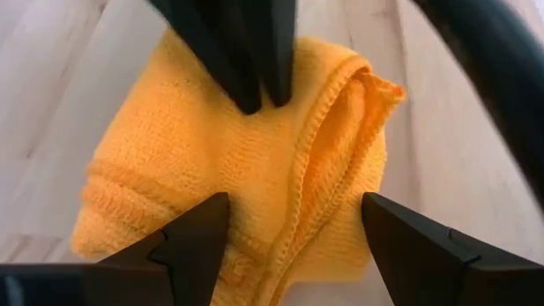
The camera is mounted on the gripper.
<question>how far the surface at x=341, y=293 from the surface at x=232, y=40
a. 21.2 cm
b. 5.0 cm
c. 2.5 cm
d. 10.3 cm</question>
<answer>d</answer>
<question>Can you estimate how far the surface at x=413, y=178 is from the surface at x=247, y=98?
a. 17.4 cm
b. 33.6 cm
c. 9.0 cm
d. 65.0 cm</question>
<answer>c</answer>
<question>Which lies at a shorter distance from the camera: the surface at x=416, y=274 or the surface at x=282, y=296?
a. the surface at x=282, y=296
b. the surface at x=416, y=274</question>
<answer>b</answer>
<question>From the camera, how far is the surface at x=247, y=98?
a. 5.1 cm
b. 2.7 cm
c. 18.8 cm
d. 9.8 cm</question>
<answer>d</answer>
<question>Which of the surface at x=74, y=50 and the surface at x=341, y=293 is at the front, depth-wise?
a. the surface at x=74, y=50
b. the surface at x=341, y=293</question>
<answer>b</answer>
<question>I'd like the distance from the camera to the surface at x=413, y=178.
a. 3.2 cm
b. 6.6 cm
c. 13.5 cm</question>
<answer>c</answer>
